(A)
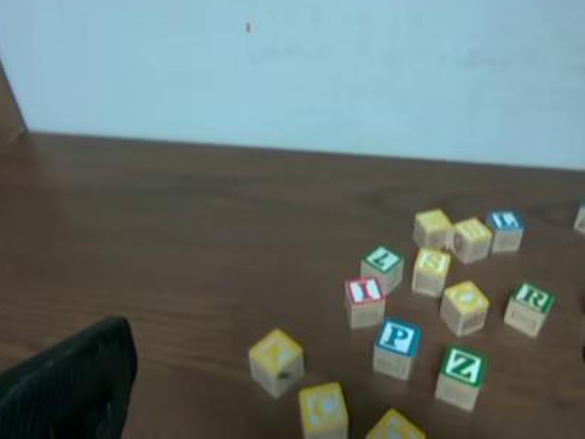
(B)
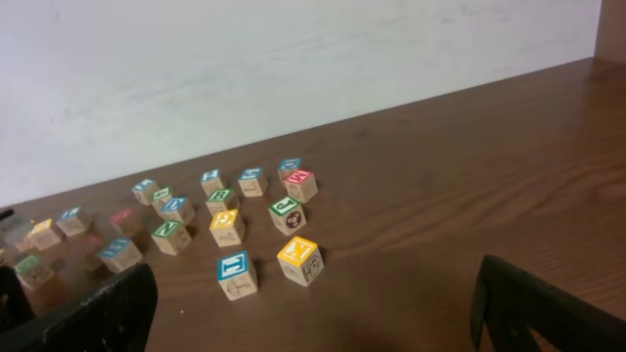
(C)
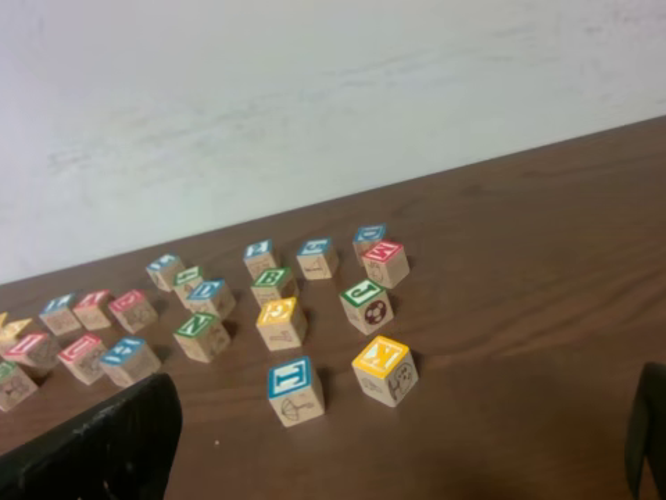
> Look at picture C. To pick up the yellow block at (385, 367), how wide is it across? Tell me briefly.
Something like 0.042 m.
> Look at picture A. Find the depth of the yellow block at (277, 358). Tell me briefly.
0.350 m or so.
